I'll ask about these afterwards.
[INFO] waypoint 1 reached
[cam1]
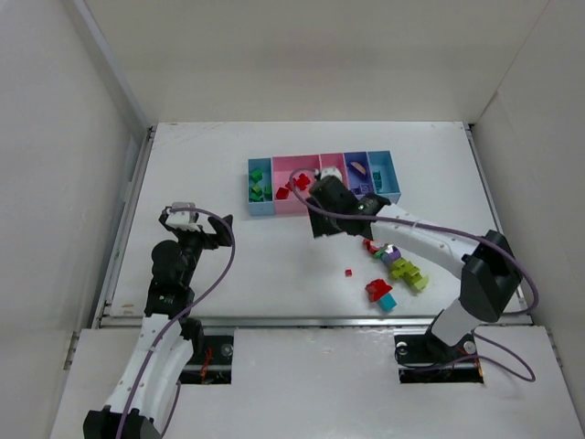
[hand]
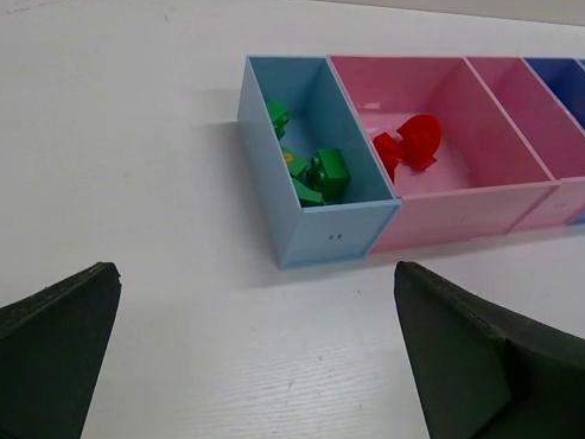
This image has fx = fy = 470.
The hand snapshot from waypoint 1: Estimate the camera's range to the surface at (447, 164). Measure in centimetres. 46.7 centimeters.
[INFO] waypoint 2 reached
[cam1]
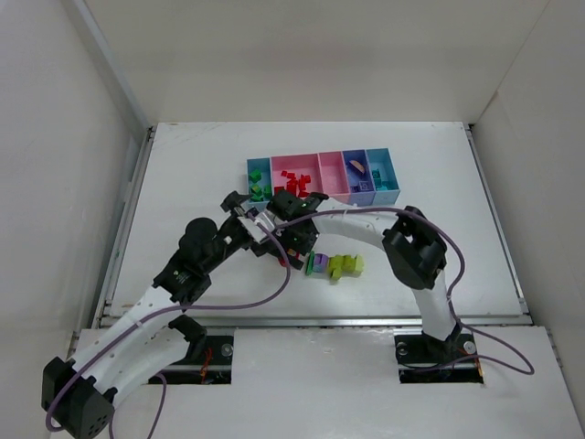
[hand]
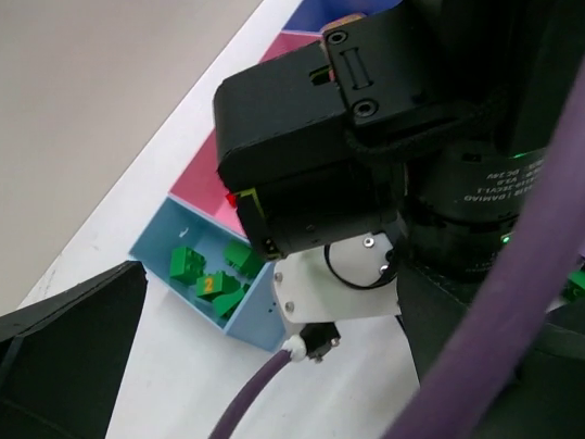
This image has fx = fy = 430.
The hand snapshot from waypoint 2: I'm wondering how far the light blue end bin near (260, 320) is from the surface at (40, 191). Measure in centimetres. 39.6 centimeters.
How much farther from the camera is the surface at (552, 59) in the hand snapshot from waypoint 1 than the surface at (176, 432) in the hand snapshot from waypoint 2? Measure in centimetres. 10.6 centimeters.
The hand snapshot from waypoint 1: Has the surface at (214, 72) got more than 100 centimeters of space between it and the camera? No.
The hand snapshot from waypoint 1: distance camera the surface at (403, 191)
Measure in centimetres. 42.9 centimeters.
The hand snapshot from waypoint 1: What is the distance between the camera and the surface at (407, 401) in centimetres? 31.6 centimeters.
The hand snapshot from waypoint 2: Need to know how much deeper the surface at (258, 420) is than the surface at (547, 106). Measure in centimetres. 26.3 centimeters.
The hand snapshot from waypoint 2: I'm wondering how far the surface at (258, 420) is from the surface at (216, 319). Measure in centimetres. 9.4 centimeters.
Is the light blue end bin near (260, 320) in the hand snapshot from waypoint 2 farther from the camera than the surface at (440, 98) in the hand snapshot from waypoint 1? No.
